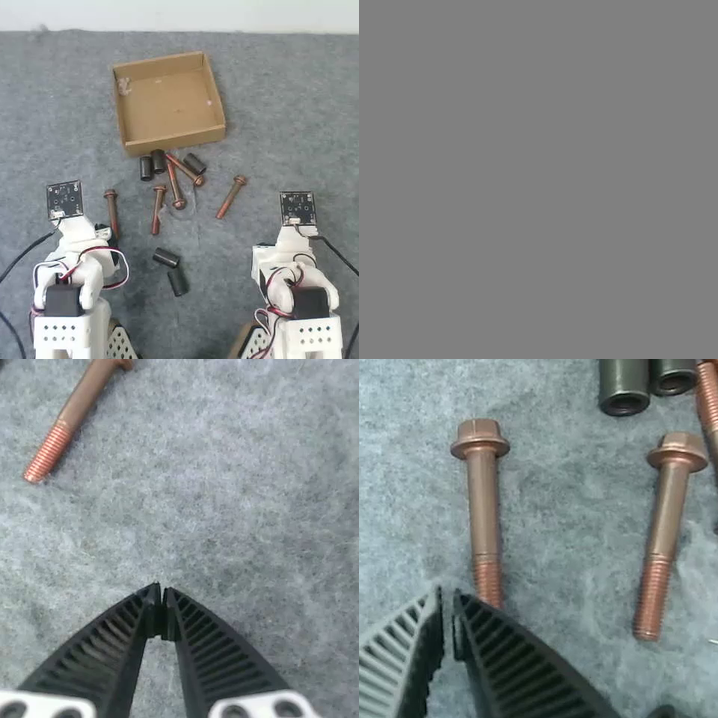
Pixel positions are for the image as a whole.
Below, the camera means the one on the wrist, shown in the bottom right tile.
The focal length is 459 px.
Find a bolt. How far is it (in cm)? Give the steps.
Location: (482, 506)
Edge pixels: (474, 579), (481, 419)
Size in the image = √((481 - 474)² + (579 - 419)²) = 160 px
Real size ≈ 5.4 cm
Depth = focal length × real size / size in the image = 459 × 5.4 / 160 = 15.5 cm
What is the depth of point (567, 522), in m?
0.16
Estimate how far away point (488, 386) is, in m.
0.17
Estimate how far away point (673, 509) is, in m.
0.16
